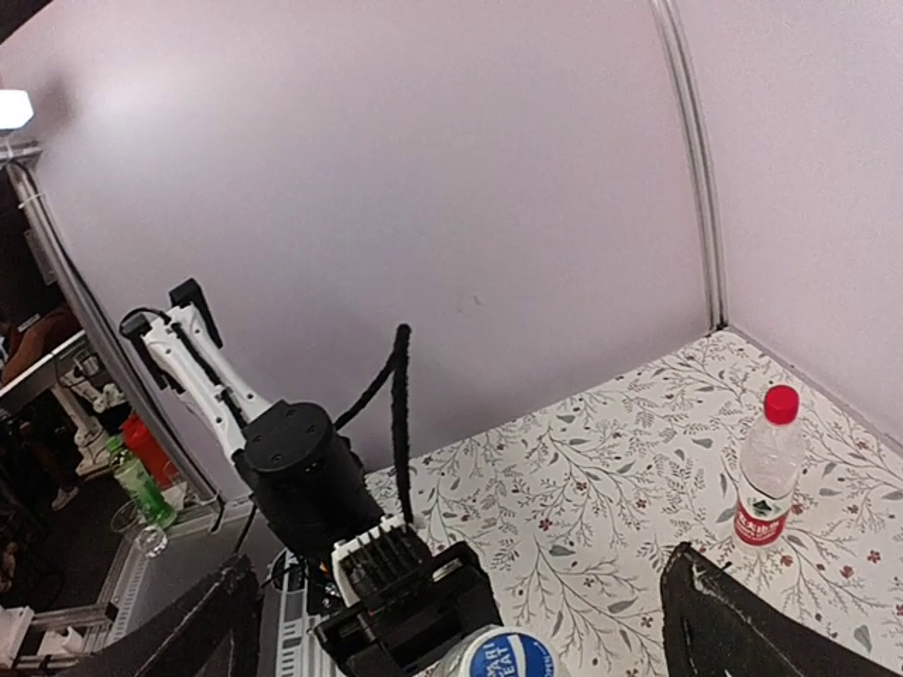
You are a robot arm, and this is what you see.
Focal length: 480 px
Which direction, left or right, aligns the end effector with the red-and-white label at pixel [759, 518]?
right
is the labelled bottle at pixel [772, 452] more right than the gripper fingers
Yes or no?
yes
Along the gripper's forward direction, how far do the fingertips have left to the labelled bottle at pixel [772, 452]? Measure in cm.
21.0
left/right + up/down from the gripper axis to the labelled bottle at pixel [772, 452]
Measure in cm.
right by 27.9 and down by 15.3
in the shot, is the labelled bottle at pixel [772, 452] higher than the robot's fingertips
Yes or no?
yes
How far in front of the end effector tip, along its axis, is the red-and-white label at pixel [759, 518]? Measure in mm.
205
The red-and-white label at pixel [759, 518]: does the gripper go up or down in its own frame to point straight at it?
down
